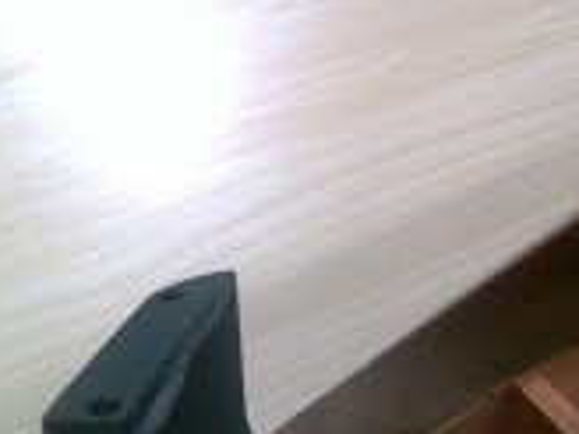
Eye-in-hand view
[INFO] the spot at column 524, row 75 depth value (inches): 14
[INFO] distance from camera to the spot at column 5, row 61 (inches): 14
[INFO] distance camera to the spot at column 51, row 149 (inches): 12
[INFO] measured depth of the spot at column 79, row 121 (inches): 13
[INFO] farther from viewpoint the spot at column 132, row 139 vs the spot at column 330, row 58: spot at column 330, row 58
[INFO] the spot at column 460, row 22 depth value (inches): 16
